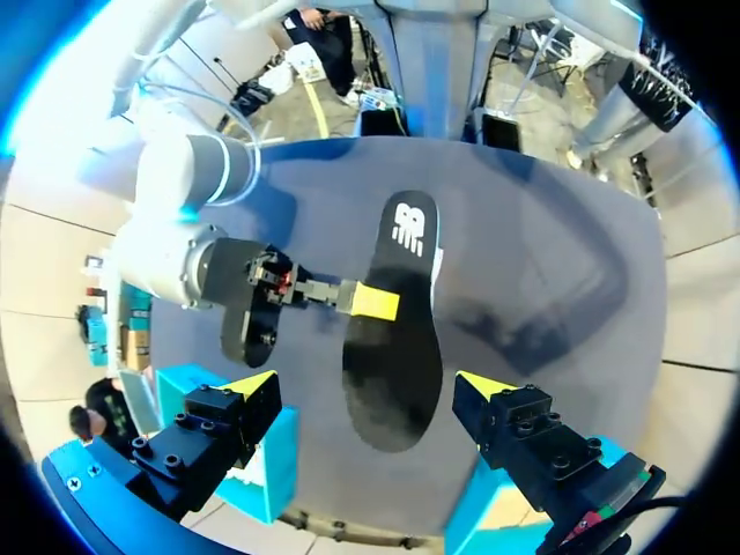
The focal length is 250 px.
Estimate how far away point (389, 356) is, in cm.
20.0
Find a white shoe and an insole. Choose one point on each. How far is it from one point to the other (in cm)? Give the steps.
White shoe: at (350, 98), depth ≈ 136.6 cm
Insole: at (391, 361), depth ≈ 19.9 cm
Gap in the image plane ≈ 137.3 cm
Depth gap = 136.6 - 19.9 = 116.7 cm
Distance = √(gap in the image plane² + depth gap²) = √(137.3² + 116.7²) = 180.2 cm
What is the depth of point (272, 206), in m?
0.539
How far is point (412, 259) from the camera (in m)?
0.220
